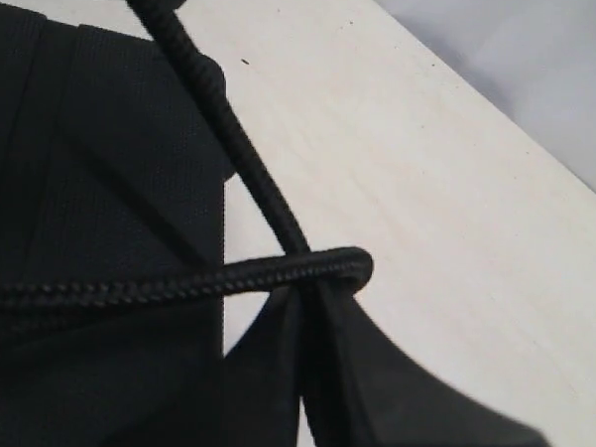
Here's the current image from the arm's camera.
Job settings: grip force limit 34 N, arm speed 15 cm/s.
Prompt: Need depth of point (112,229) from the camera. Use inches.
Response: 6.1 in

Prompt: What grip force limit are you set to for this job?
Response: 34 N

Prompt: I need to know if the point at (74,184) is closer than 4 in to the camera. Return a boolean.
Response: false

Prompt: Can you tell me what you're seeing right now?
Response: A close-up of black braided cord crossing in front of a dark object, with a pale, cream-coloured surface behind.

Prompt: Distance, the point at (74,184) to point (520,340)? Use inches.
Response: 10.0 in

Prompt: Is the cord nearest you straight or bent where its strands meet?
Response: It is bent into a loop where the strands meet.

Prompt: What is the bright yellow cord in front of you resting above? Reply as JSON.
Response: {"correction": "The cord is black, not yellow", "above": "a pale, light-coloured surface and a dark object"}

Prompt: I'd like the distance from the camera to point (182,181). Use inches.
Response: 6.8 in

